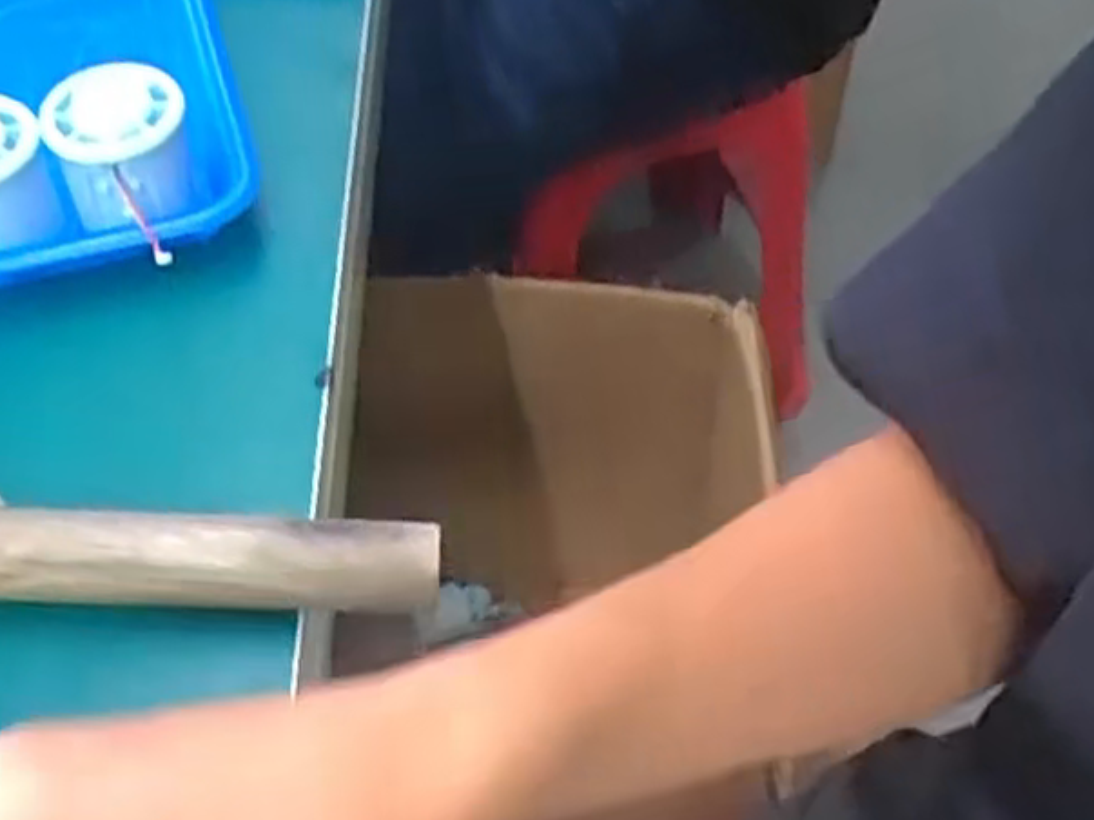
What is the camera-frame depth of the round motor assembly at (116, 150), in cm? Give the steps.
Edge pixels: (156, 66), (157, 263)
Real span across the line of sight ≈ 8.0 cm
Span in the image = sqrt((157 - 156)^2 + (263 - 66)^2) = 197 px
Focal length ≈ 1300 px
Distance from the camera = focal length * real span / span in the image = 1300 * 8.0 / 197 = 52.8 cm
